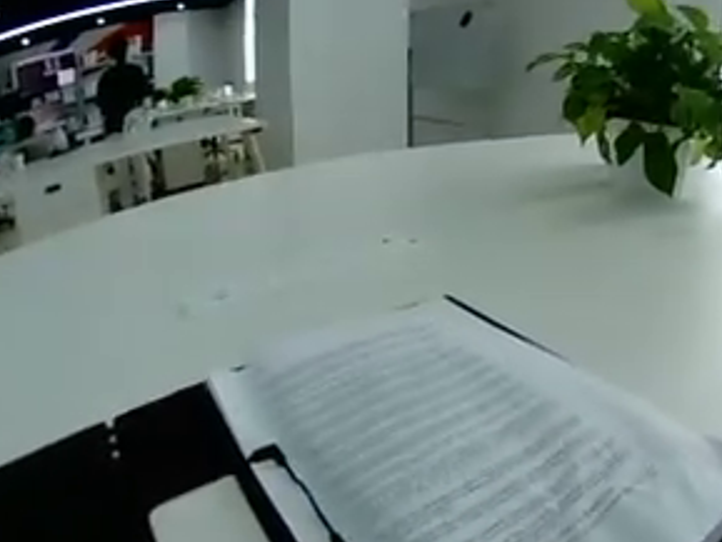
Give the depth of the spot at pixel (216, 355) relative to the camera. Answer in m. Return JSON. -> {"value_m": 0.418}
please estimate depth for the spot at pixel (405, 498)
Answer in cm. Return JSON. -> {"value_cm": 24.1}
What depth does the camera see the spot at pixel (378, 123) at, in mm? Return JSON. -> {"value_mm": 3069}
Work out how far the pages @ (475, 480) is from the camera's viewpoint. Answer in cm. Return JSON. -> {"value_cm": 24.5}
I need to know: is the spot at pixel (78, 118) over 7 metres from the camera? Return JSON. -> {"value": false}
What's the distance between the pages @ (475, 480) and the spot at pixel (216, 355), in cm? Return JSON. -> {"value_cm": 25.0}
